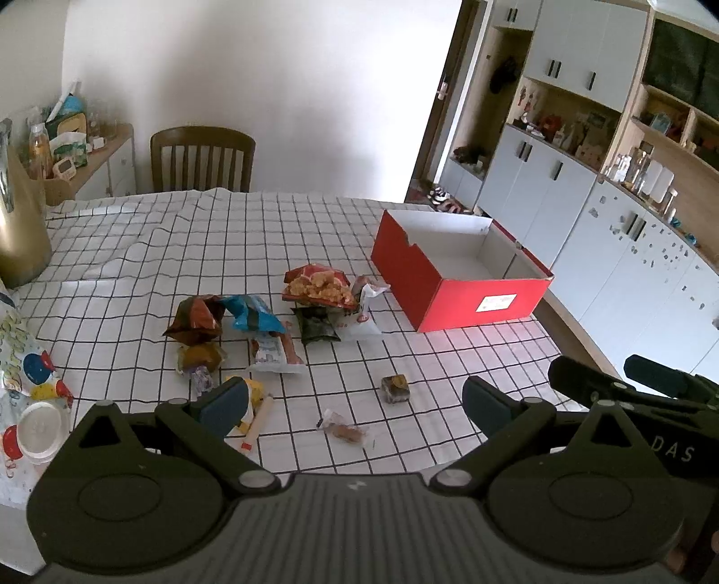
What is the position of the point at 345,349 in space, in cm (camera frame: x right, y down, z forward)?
(-1.5, 7.0, 47.5)

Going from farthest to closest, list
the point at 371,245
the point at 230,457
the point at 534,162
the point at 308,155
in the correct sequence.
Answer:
the point at 534,162
the point at 308,155
the point at 371,245
the point at 230,457

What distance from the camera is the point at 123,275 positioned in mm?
475

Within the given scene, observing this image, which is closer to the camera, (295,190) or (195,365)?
(195,365)

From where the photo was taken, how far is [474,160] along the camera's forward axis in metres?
2.968

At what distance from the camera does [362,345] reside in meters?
0.488

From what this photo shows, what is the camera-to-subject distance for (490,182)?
2.638 meters

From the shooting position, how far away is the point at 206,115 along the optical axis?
111.9cm

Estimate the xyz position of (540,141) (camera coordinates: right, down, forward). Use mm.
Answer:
(1392, -1193, 2060)

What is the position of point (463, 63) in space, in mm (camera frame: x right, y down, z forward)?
(1045, -2285, 2538)

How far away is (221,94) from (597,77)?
2268 millimetres

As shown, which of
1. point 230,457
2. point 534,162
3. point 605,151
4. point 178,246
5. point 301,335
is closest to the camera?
point 230,457

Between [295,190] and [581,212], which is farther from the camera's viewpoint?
[581,212]

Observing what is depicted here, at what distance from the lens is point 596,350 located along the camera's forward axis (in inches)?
70.03

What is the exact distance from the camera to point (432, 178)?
3.322 metres

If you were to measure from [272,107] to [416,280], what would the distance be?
1.097 m

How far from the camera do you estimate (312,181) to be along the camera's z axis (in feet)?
4.860

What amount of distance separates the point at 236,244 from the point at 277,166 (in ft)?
3.006

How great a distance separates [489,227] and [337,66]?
971 mm

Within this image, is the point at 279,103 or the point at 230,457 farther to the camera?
the point at 279,103

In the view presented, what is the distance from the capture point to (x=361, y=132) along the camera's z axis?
1.380 metres

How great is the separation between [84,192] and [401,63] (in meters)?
1.299

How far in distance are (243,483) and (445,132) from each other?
3539 millimetres
